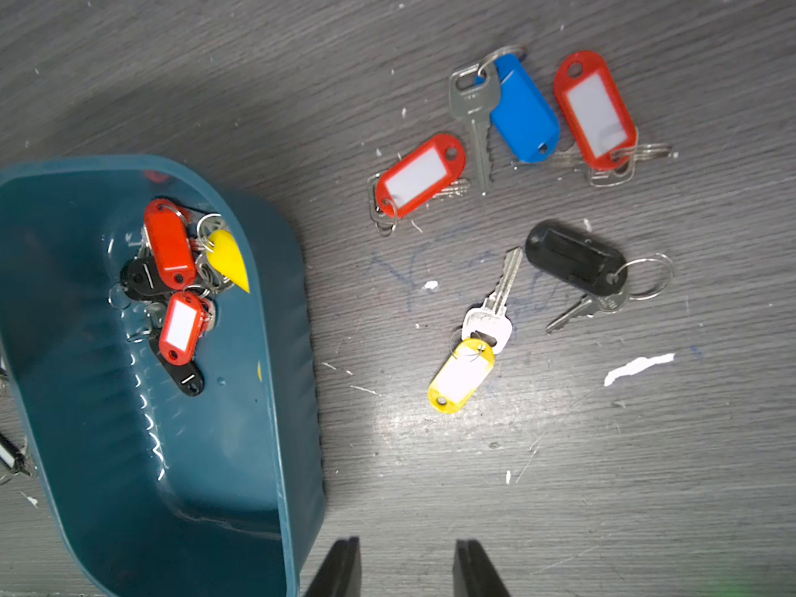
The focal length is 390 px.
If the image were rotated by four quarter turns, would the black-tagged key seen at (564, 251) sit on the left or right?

right

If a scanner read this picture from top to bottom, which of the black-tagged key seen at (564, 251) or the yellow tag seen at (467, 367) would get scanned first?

the black-tagged key

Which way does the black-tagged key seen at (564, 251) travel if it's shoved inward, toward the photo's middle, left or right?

left

